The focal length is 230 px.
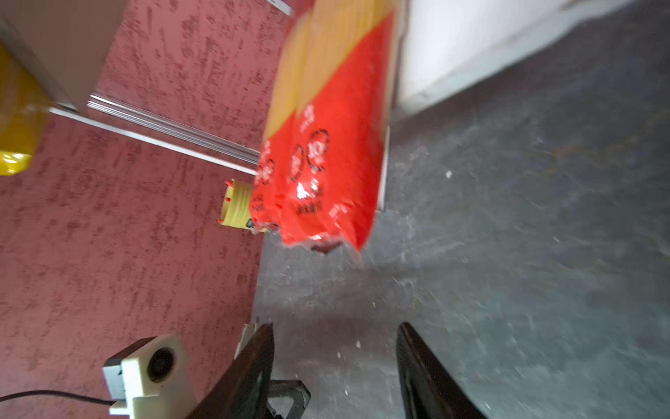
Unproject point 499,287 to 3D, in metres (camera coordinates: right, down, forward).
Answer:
(0.145, 0.068, 0.203)

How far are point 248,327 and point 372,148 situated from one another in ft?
2.235

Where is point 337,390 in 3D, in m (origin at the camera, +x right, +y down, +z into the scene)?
(0.009, 0.251, 0.339)

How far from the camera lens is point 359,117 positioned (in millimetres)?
110

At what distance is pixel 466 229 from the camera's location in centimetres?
23.8

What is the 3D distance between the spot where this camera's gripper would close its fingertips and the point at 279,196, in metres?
0.107

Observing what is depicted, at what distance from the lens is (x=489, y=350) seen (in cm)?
19.9

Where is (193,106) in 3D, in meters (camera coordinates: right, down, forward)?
(-0.397, -0.263, 0.681)

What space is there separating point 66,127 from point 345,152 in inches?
35.43

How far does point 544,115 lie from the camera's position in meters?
0.204

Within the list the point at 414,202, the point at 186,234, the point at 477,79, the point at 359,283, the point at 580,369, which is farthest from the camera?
the point at 186,234

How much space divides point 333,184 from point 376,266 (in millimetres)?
244

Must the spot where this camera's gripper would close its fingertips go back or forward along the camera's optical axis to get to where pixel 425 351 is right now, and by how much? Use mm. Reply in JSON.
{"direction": "back", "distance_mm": 18}

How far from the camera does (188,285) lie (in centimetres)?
70.5

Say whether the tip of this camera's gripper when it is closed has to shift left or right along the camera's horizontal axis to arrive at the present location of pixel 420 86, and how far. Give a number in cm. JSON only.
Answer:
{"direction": "right", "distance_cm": 4.2}

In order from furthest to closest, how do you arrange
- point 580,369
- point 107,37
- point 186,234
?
point 186,234, point 107,37, point 580,369

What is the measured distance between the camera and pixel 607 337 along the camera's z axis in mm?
149

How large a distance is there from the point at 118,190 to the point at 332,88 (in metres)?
0.801

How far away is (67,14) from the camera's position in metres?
0.140

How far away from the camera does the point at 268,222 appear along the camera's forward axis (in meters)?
0.202

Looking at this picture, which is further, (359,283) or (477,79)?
(359,283)

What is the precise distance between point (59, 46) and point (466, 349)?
1.187ft

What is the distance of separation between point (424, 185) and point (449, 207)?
0.149 ft

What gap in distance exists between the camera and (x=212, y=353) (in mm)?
700

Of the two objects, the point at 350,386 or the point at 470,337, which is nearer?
the point at 470,337

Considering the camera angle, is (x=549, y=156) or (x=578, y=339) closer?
(x=578, y=339)

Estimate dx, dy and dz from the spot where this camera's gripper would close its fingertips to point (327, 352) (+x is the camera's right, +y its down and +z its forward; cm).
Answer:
(-0.4, 17.2, 28.3)
